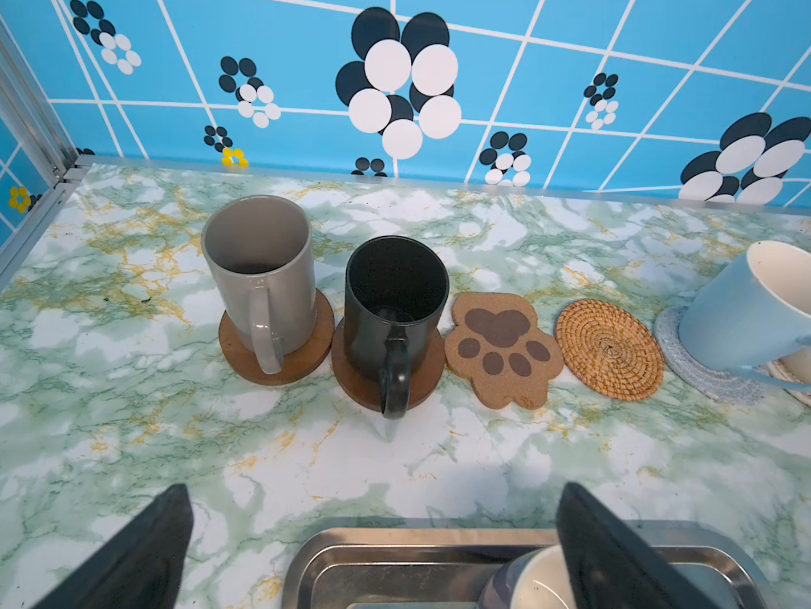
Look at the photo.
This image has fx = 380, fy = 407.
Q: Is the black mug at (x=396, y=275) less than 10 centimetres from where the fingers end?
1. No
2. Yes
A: 1
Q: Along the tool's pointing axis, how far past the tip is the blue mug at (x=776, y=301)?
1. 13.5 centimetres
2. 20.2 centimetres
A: 2
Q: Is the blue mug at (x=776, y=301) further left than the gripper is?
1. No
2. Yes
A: 1
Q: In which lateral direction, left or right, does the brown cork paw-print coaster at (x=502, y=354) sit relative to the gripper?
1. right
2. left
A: 1
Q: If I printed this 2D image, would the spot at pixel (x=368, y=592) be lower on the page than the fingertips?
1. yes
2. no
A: 1
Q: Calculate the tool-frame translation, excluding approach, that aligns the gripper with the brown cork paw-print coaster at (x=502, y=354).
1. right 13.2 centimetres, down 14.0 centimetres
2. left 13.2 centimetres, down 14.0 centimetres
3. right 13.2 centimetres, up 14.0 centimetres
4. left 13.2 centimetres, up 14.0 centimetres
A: 1
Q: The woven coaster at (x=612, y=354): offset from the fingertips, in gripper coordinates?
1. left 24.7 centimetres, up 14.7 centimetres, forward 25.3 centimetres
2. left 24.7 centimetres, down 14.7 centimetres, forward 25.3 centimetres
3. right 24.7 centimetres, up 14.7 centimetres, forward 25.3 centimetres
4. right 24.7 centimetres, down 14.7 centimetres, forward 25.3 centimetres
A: 4
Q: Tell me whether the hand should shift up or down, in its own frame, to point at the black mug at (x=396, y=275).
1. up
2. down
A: 2
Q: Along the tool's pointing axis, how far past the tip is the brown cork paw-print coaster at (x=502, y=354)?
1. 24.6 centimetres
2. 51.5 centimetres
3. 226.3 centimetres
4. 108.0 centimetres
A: 1
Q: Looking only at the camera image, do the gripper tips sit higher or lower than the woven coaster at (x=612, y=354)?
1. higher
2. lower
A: 2
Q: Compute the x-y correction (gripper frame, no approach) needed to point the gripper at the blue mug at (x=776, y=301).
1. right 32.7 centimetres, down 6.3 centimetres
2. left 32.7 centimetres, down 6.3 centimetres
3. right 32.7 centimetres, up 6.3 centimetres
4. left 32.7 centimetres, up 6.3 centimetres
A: 1
